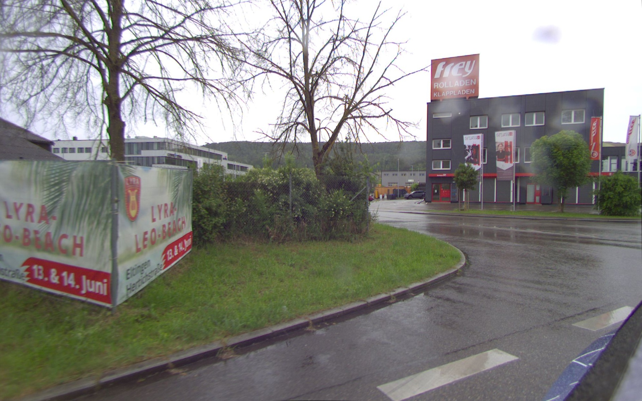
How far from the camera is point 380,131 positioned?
14.0 m

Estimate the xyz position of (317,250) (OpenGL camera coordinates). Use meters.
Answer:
(0.03, -1.32, -8.51)

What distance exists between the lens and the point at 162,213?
5.63m

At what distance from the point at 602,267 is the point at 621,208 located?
21872mm

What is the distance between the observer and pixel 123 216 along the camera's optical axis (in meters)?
4.22

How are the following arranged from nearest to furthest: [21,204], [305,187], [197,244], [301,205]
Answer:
[21,204] → [197,244] → [301,205] → [305,187]

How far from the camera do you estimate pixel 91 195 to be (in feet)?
13.7

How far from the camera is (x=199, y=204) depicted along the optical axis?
803cm

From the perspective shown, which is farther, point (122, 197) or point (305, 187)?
point (305, 187)

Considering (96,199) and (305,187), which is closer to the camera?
(96,199)

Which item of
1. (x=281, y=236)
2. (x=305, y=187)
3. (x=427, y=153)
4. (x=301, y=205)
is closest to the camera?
(x=281, y=236)

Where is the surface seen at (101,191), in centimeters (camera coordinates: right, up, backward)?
(-263, 6, -406)

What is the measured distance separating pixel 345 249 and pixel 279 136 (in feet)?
22.4

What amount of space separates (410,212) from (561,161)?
11.4 m

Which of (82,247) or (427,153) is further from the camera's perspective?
(427,153)

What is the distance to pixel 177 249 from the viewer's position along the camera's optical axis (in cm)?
640

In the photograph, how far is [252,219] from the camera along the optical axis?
988 cm

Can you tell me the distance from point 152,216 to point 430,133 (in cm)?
4056

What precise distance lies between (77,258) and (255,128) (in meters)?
10.7

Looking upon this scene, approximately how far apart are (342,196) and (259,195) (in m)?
3.92

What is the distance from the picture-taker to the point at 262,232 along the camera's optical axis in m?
9.38

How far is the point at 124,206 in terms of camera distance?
421cm

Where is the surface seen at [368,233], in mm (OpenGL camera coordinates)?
(1719, -1175, -11092)
